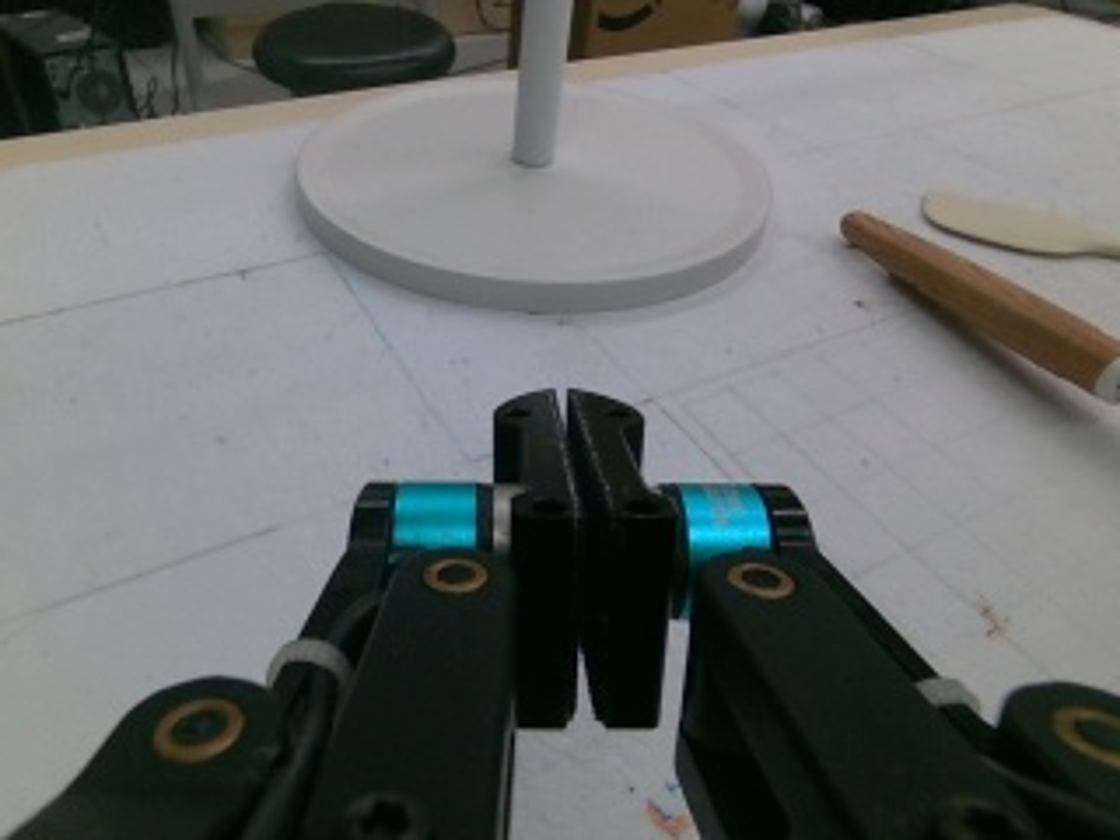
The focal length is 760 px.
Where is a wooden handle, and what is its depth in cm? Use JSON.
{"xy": [1062, 341], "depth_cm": 23.4}
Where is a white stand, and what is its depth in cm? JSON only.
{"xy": [607, 218], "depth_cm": 30.3}
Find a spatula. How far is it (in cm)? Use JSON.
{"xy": [1023, 229], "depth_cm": 32.5}
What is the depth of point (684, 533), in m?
0.082
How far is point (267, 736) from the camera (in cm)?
5.4
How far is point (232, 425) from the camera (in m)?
0.224
